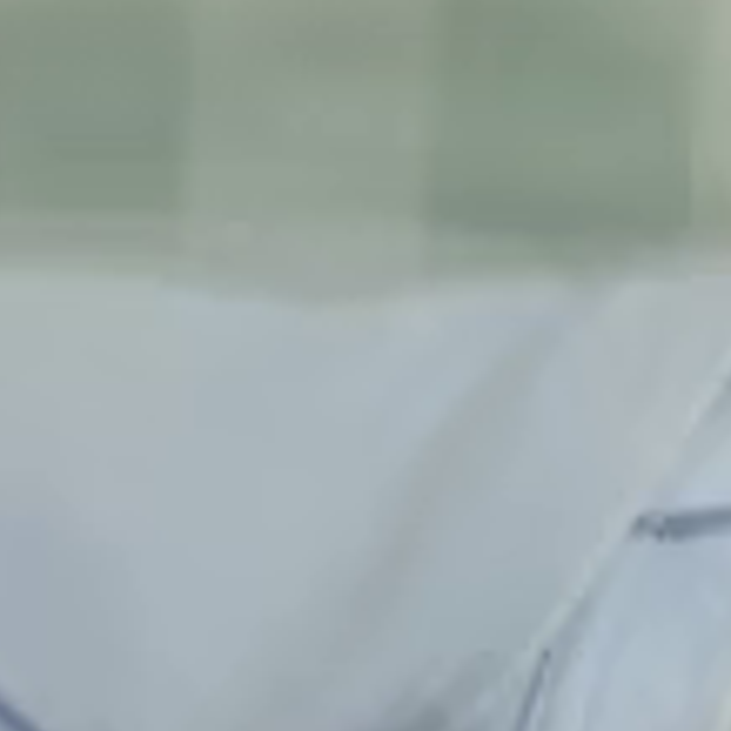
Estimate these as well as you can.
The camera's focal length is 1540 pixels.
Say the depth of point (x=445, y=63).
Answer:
9.8 inches.
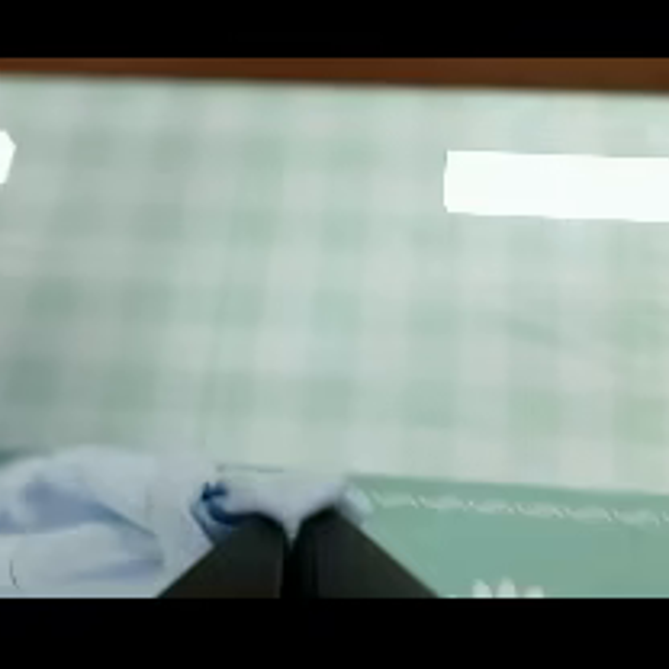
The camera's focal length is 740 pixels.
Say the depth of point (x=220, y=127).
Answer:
26.6 inches.
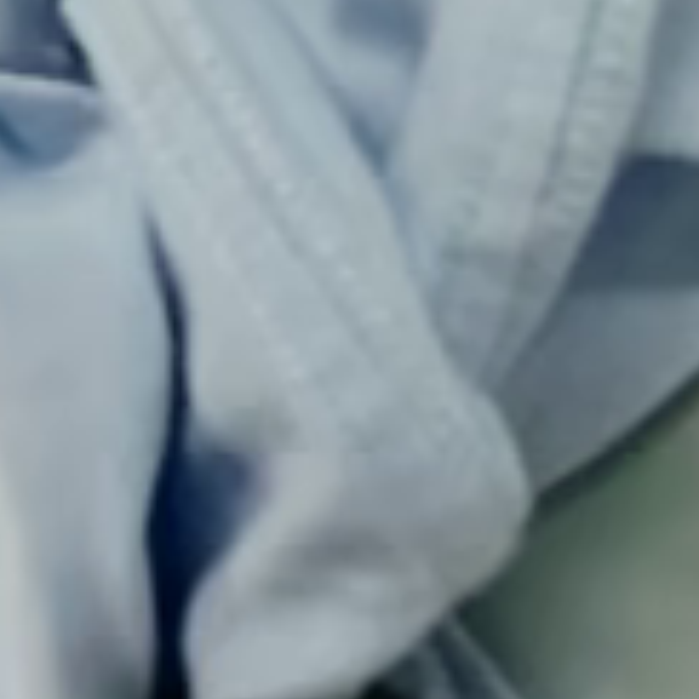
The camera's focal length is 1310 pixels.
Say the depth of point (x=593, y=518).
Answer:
5.9 inches.
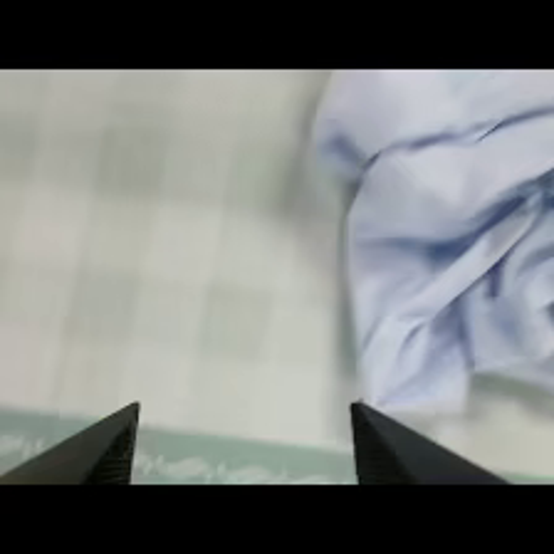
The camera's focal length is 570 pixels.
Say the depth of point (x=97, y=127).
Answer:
13.1 inches.
